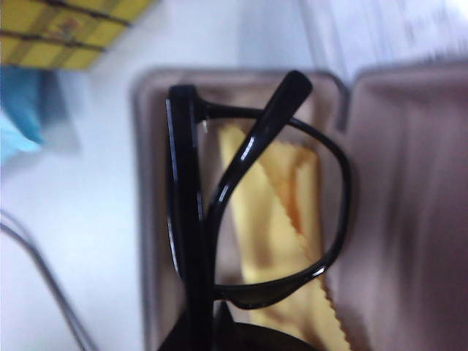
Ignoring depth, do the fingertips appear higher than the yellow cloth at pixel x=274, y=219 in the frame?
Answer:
No.
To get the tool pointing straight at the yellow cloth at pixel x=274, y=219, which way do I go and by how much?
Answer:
Right by 20 mm and up by 13 mm.
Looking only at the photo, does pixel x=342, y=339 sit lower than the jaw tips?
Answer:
Yes.
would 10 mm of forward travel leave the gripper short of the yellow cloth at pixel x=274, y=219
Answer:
Yes.
